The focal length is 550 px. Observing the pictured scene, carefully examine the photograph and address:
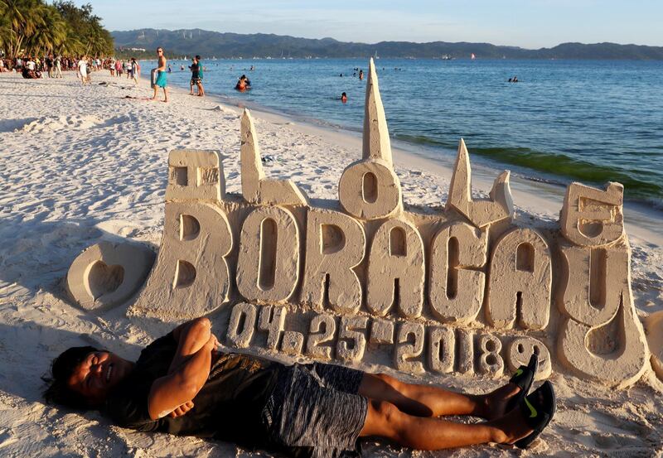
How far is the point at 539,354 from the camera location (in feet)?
11.4

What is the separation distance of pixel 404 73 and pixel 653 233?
7238 cm

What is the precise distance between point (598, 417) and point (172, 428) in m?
2.33

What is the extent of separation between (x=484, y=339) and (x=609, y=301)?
0.81 meters

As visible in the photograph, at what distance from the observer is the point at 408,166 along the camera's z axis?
11.1 metres

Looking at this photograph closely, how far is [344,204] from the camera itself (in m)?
3.65

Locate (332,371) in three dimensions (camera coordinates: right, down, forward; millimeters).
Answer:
(7, 771, 2979)

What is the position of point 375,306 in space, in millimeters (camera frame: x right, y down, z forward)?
(287, 515, 3635)

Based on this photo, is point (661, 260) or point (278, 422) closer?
point (278, 422)

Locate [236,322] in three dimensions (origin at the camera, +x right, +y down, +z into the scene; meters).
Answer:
(-0.63, 0.63, 3.68)

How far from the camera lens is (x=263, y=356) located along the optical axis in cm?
353

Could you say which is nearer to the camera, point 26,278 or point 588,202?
point 588,202

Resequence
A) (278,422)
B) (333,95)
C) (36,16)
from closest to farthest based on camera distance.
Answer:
1. (278,422)
2. (333,95)
3. (36,16)

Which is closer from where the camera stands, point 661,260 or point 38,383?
point 38,383

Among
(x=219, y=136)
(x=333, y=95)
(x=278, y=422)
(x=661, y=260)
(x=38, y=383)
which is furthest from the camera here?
(x=333, y=95)

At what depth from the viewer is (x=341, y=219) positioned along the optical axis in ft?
12.0

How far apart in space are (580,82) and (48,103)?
159 feet

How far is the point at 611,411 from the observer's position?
3.15m

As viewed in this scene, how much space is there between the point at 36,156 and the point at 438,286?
8.30 meters

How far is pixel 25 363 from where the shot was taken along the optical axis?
3.36 m

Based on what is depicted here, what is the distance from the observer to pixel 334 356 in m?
3.53

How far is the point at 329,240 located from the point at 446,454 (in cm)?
158

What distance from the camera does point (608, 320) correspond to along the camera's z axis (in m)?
3.46
